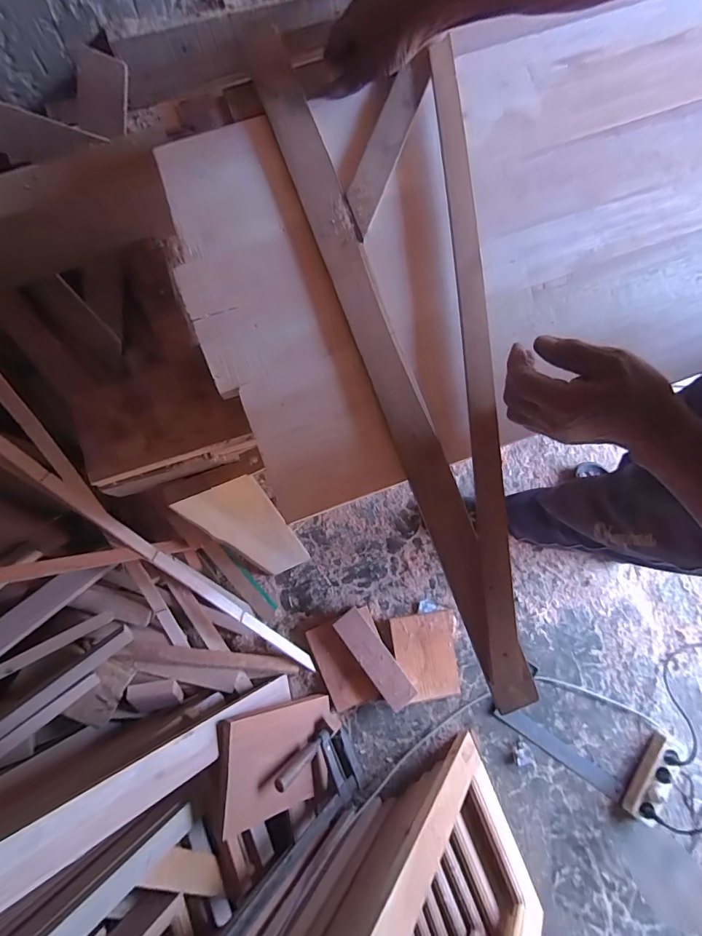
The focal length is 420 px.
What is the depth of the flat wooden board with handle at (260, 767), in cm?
92.0
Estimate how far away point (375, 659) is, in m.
1.04
